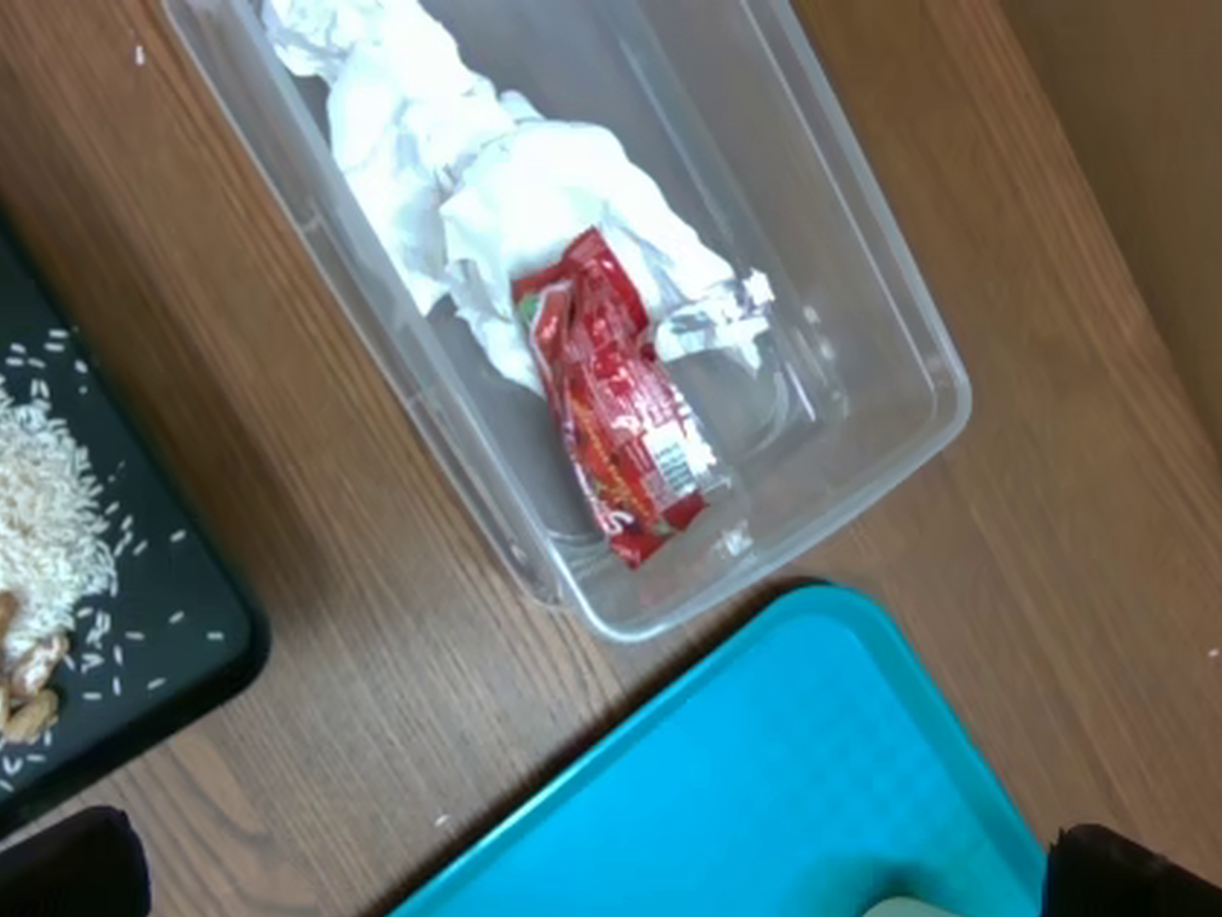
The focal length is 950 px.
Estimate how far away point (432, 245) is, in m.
0.392
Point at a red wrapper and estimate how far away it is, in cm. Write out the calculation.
Position in the image: (641, 455)
Edge pixels: (552, 267), (675, 531)
Apparent size = sqrt((675 - 552)^2 + (531 - 267)^2) = 291 px
Physical size ≈ 12.3 cm
Depth = focal length * physical size / apparent size = 950 * 12.3 / 291 = 40.2 cm
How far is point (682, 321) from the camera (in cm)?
39.6
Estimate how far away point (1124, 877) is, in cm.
8.2
